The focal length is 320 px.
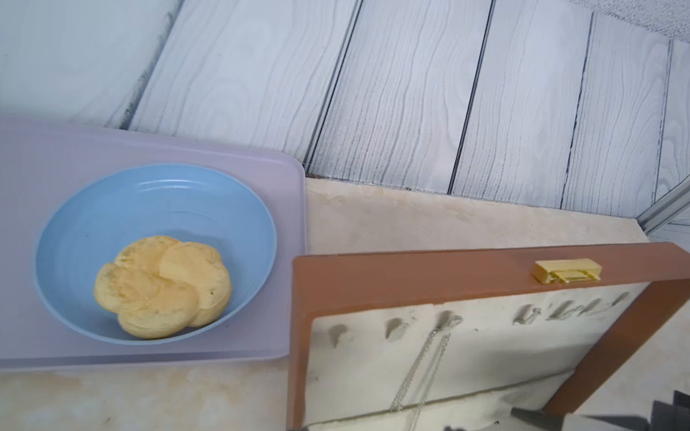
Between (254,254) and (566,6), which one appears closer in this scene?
(254,254)

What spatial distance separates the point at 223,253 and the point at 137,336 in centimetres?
10.1

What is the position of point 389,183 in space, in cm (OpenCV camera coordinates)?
(6.9, -4.2, 48.9)

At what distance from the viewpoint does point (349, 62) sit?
15.53 inches

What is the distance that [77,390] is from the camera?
0.25 meters

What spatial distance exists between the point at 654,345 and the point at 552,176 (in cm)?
26.4

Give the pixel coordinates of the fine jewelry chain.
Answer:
[418,408]

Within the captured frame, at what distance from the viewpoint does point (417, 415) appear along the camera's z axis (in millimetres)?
200

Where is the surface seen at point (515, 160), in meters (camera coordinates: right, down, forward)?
(0.258, -0.075, 0.481)

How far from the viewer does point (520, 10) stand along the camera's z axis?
376mm

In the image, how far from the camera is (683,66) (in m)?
0.42

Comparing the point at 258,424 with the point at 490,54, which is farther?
the point at 490,54

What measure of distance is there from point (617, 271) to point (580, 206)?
1.614 ft

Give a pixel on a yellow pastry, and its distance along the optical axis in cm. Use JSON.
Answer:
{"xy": [164, 293], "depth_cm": 26.7}

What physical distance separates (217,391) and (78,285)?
147 mm

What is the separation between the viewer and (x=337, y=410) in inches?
6.78

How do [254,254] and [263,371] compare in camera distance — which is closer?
[263,371]

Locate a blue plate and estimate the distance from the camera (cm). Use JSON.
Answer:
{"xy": [154, 209], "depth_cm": 34.7}

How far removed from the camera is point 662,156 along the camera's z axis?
494 millimetres

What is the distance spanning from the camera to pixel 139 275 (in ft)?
0.89
